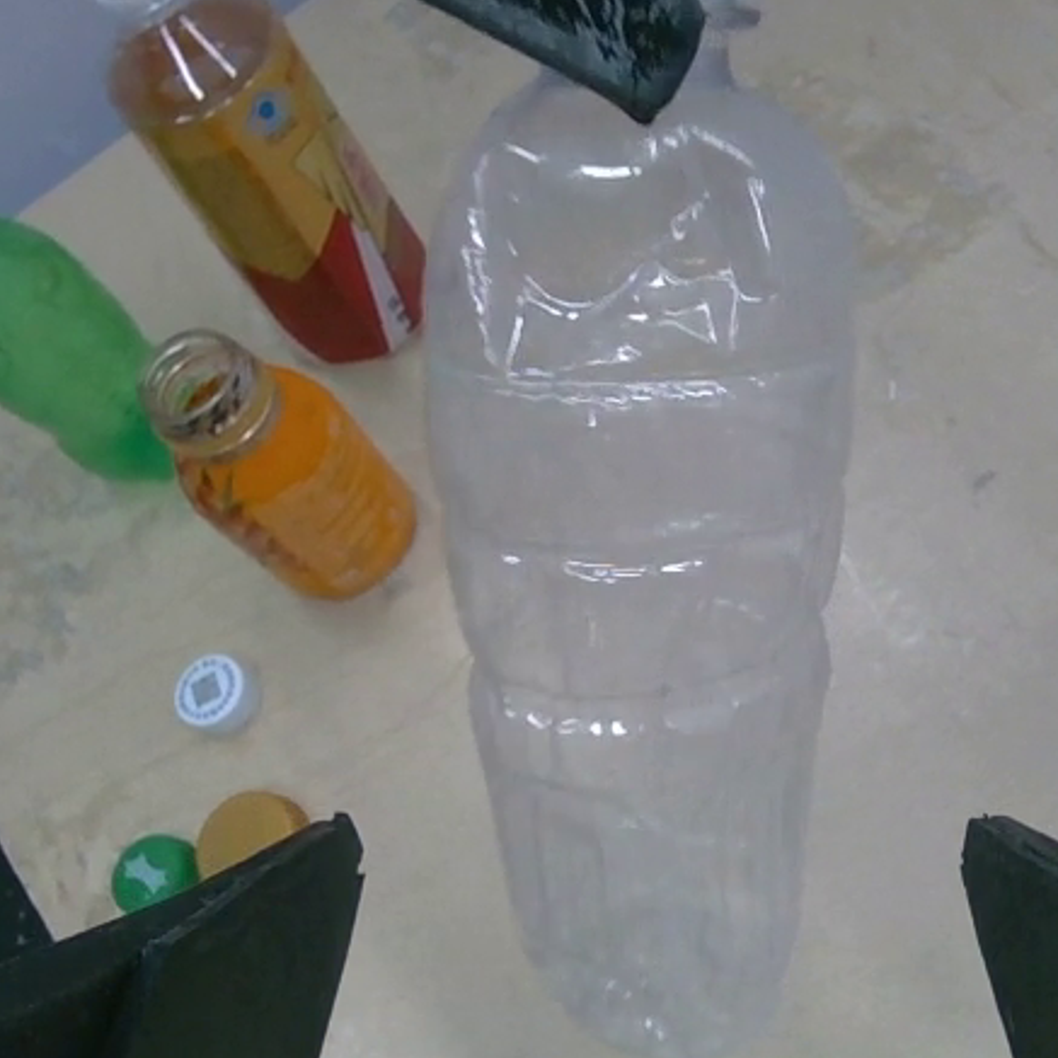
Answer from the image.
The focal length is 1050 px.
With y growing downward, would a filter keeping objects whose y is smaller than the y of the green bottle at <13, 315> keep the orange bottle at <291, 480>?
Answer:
No
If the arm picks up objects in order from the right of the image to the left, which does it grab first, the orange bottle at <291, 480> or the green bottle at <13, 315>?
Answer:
The orange bottle
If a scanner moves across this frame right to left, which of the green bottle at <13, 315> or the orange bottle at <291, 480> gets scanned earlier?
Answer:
The orange bottle
